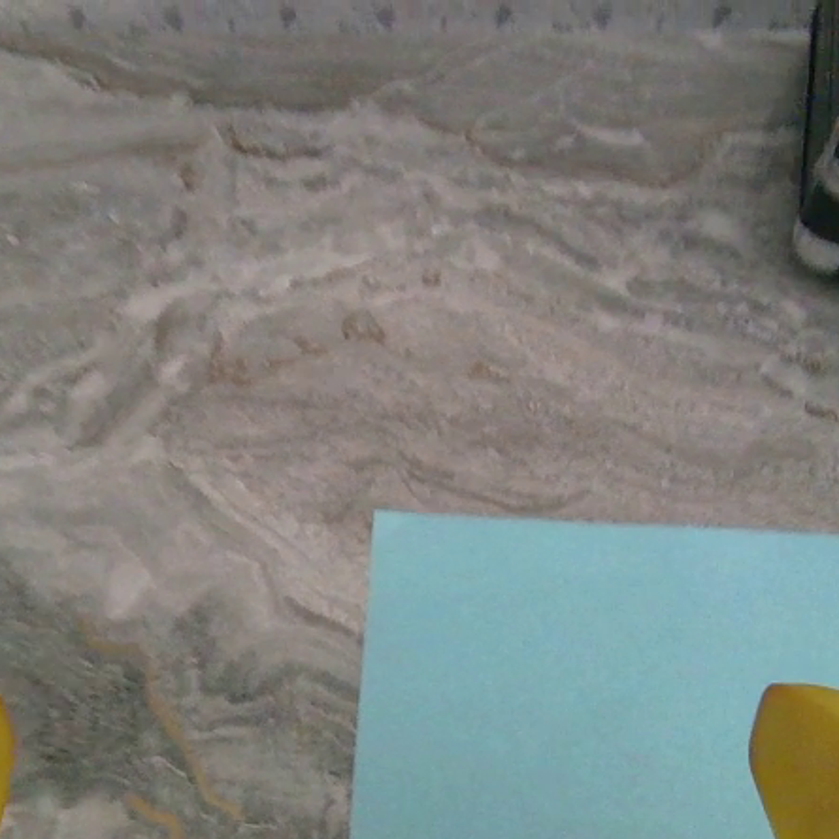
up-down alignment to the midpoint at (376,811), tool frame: down by 6.0 cm
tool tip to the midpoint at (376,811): 7.0 cm
